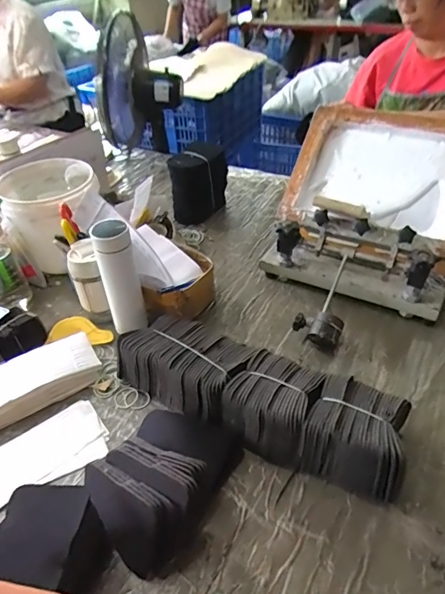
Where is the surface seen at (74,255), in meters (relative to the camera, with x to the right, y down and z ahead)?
(-0.271, -0.076, 0.776)

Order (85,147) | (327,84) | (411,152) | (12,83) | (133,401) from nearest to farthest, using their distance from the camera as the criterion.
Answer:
1. (133,401)
2. (411,152)
3. (85,147)
4. (12,83)
5. (327,84)

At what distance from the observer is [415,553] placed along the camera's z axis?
51.5 cm

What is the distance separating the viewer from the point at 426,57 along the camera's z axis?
101.8cm

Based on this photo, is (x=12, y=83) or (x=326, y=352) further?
(x=12, y=83)

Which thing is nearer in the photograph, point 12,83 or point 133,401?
point 133,401

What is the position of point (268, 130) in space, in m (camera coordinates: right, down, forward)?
(0.236, -0.865, 2.195)

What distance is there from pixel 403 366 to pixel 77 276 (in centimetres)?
60.3

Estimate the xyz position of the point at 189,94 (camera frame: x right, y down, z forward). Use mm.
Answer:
(-123, -748, 1569)

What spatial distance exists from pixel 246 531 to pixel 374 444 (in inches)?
7.84

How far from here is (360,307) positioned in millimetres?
846

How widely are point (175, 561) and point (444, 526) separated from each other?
0.341 metres

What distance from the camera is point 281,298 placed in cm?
89.2

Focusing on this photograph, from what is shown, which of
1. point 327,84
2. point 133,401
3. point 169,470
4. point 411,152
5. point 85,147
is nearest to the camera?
point 169,470

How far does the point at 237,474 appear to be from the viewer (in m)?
0.607

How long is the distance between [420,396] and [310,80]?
6.406 feet

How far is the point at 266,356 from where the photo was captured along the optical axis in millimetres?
673

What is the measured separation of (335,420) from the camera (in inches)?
21.92

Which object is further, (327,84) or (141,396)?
(327,84)

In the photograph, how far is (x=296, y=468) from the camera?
0.595 m

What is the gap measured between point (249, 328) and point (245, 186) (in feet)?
1.850

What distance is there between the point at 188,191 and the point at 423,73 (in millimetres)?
641

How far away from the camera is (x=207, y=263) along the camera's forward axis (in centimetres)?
84.8
